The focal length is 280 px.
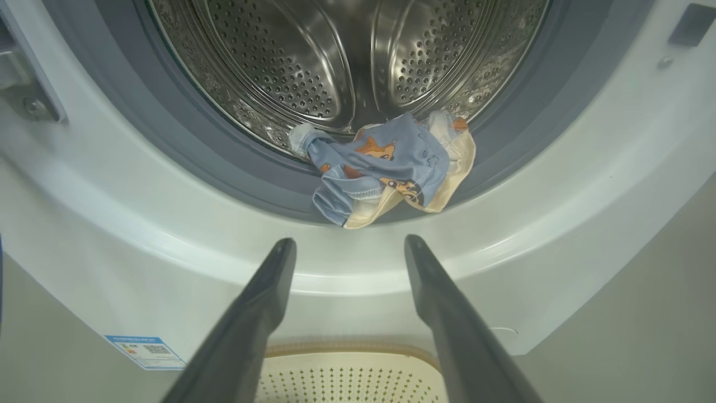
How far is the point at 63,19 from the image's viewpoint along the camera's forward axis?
13.2 cm

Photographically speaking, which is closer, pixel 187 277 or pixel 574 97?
pixel 574 97

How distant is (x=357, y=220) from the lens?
8.11 inches

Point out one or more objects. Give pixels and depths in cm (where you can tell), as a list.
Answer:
- small blue label (146, 351): 32.7 cm
- steel drum (336, 67)
- machine (349, 244): 25.6 cm

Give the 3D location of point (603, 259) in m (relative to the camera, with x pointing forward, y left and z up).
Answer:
(0.267, -0.249, -0.067)

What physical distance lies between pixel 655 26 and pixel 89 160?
371 millimetres

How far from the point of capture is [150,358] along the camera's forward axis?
0.340m

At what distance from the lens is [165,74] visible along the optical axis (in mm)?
191

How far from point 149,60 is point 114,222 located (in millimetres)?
124

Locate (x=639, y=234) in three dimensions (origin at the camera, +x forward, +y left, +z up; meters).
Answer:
(0.243, -0.262, -0.038)

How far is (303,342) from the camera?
32.3cm

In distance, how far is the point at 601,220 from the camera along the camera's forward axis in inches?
8.93

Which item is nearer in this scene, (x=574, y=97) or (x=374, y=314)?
(x=574, y=97)

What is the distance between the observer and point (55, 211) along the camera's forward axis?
0.187 metres

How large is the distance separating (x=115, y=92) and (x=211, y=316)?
0.227 metres

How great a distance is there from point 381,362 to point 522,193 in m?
0.251

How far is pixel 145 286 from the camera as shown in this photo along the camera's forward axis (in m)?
0.244
